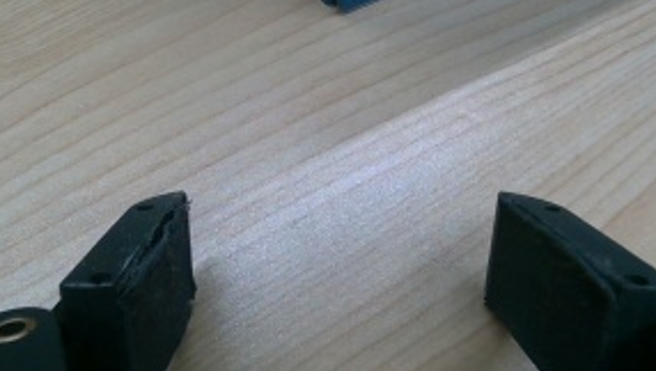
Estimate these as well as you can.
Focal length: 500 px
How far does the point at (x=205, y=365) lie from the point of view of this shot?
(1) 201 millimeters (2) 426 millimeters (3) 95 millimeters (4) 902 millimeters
(3)
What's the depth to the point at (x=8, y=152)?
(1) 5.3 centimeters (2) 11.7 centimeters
(2)
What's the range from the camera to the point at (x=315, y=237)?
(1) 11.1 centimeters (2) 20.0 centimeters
(1)
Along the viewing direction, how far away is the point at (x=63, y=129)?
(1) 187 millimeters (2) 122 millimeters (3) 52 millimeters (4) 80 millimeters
(2)
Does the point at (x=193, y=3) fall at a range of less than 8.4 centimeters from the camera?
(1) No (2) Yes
(1)
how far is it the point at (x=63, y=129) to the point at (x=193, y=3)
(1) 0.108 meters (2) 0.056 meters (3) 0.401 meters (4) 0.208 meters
(2)
